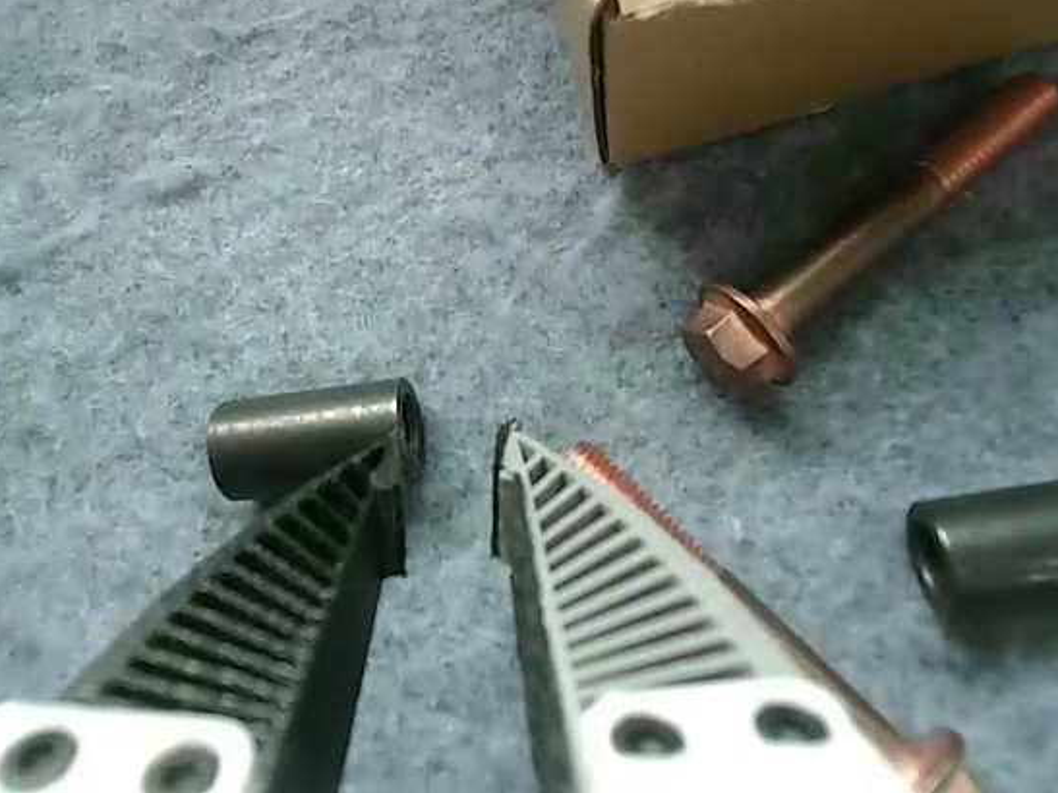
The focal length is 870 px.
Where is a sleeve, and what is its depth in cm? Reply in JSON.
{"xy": [291, 432], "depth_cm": 14.5}
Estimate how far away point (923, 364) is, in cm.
14.2
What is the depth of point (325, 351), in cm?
16.5
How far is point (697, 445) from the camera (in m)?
0.146
